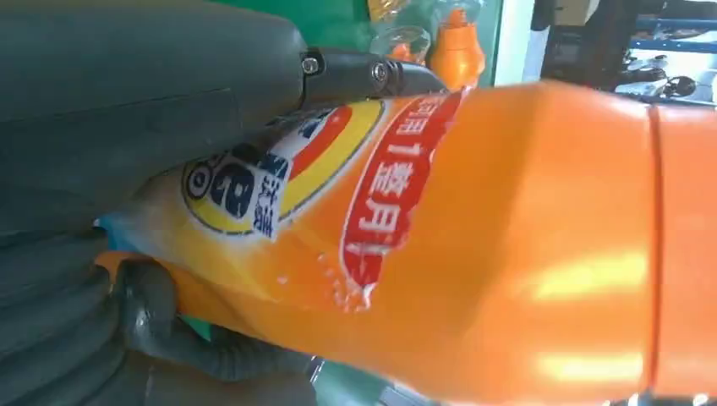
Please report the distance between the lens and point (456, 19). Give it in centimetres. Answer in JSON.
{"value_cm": 42.6}
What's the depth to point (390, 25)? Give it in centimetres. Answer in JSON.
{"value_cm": 37.1}
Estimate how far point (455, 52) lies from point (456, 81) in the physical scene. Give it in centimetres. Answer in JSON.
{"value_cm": 3.3}
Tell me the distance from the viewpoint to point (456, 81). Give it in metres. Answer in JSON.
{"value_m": 0.443}
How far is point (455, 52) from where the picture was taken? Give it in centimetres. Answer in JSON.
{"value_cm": 43.1}
